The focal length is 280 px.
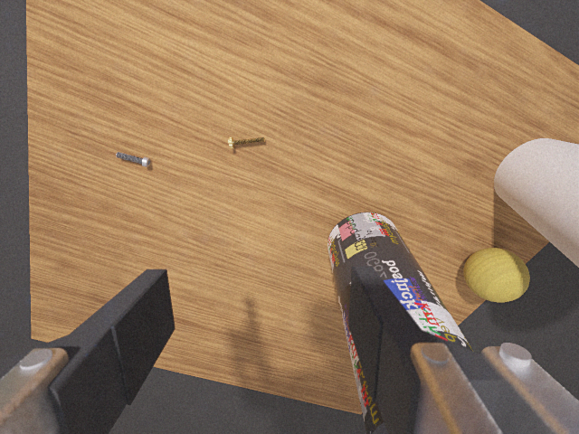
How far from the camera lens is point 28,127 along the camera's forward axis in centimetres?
17.4

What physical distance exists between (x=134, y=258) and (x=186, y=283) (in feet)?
0.150

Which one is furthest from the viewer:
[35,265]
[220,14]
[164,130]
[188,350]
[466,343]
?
[188,350]

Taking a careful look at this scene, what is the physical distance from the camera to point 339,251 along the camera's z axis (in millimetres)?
183

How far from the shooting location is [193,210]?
0.204 meters

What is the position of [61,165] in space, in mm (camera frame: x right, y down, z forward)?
(-149, -34, 186)

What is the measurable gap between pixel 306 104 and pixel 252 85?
3.3 cm

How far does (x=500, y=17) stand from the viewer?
0.148m

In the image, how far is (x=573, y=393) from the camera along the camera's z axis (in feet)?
1.104

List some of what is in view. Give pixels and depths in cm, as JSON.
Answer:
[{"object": "ball", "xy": [497, 275], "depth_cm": 19.5}, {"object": "bolt", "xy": [243, 141], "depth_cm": 17.5}]

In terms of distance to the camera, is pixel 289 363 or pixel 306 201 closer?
pixel 306 201

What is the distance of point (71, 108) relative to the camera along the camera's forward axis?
16.9 centimetres

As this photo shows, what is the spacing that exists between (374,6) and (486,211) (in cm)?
15.7

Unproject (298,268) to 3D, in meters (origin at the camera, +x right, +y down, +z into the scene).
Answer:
(0.007, 0.043, 0.233)

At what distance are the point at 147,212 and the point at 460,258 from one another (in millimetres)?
244

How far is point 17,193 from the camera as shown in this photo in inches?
7.82

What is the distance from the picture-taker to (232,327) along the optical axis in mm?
268

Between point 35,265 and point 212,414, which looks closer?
point 35,265
